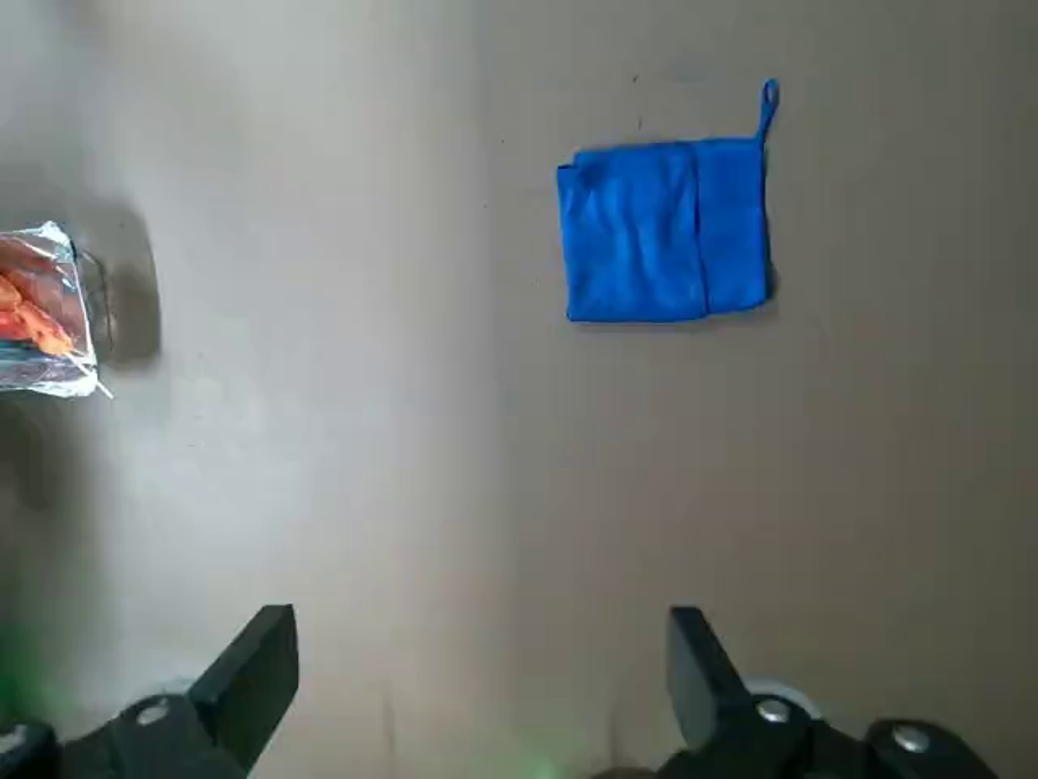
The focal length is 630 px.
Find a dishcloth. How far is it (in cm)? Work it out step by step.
Pixel: (667, 229)
Endpoints: (558, 207), (764, 199)
Size in pixels = √((764 - 558)² + (207 - 199)²) = 206 px
Actual size ≈ 17.3 cm
Depth = focal length · actual size / size in pixels = 630 · 17.3 / 206 = 52.9 cm
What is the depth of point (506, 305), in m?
0.566
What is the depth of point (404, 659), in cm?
64.4
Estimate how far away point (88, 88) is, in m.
0.570
